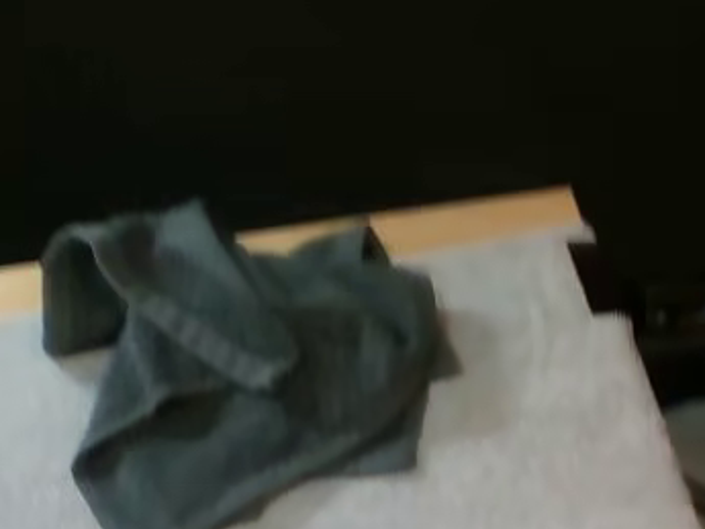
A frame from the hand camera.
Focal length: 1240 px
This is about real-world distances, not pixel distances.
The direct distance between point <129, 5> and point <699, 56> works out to twenty-four inches.
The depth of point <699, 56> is fifty-four inches.
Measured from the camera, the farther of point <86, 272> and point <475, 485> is point <86, 272>.
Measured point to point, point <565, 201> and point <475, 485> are eleven inches apart.
